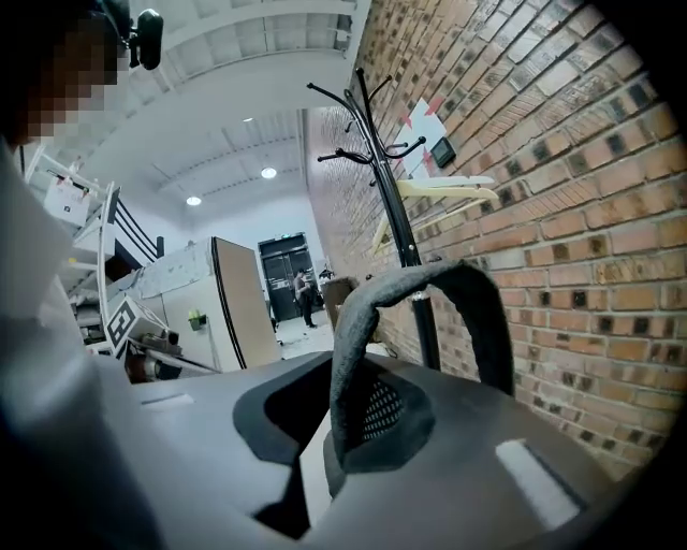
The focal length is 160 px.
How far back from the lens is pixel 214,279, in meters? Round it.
1.40 m.
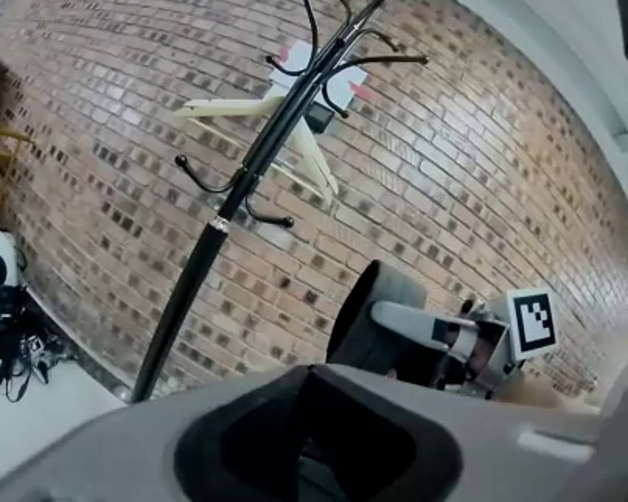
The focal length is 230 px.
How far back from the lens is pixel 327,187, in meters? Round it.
0.61 m.
